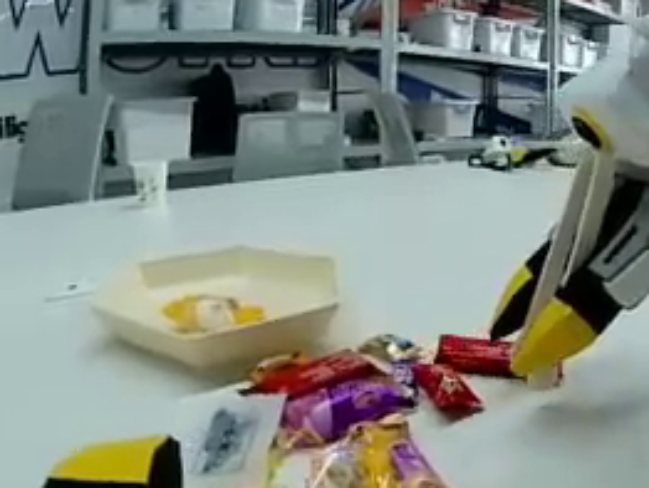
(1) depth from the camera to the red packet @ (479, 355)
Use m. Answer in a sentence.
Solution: Relative to the camera, the red packet @ (479, 355) sits at a depth of 0.323 m.
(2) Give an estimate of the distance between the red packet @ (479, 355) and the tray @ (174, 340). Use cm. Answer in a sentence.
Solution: Taking depth into account, the red packet @ (479, 355) and the tray @ (174, 340) are 19.7 cm apart.
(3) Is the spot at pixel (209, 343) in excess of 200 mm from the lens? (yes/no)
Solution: Yes
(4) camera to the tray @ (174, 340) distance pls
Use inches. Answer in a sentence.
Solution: The camera is separated from the tray @ (174, 340) by 12.9 in.
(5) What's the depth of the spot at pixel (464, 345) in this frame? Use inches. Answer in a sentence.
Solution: The spot at pixel (464, 345) lies at roughly 13.1 in from the camera.
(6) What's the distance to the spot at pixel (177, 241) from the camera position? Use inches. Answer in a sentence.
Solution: Seen from the camera, the spot at pixel (177, 241) lies at a depth of 27.3 in.
